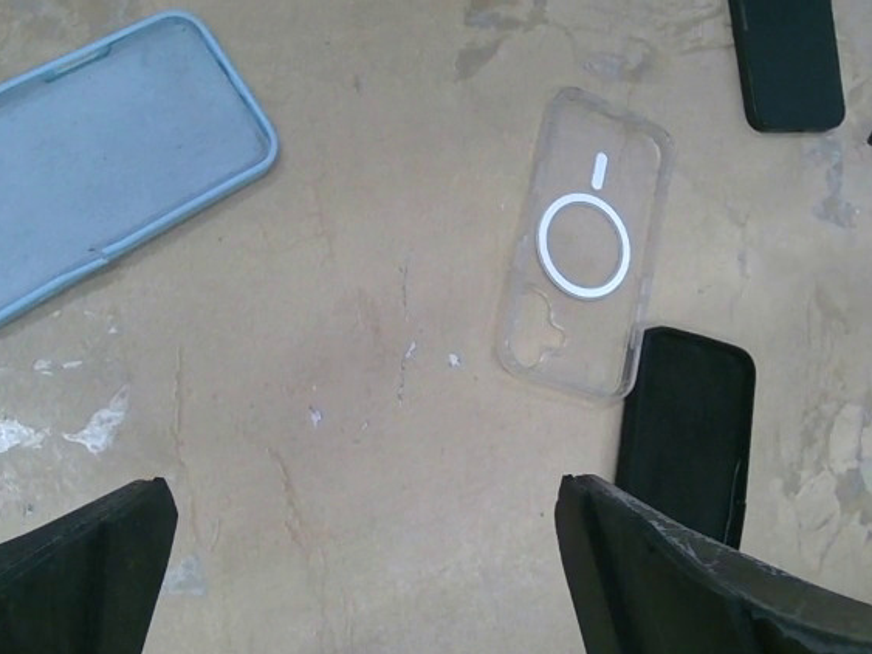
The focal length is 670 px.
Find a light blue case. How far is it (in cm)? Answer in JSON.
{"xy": [98, 148], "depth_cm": 27.0}
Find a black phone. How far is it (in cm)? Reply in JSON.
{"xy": [685, 426], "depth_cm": 35.0}
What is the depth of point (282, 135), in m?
0.297
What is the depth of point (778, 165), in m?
0.388
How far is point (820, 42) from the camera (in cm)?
39.7
